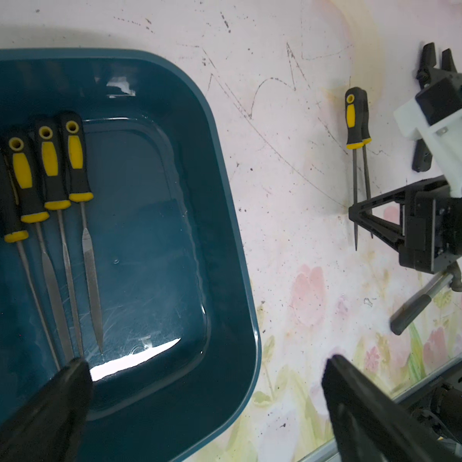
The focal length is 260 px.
- Which way, and how far, should the hand shift sideways to be centered on the rubbery handle at 75,160?
[a] left by 3.9 inches
[b] right by 3.9 inches
- a
- What's the z-distance of the rubbery handle at 75,160 from the camera?
[a] 16.3 inches
[b] 3.5 inches
[c] 35.1 inches
[d] 7.6 inches
- d
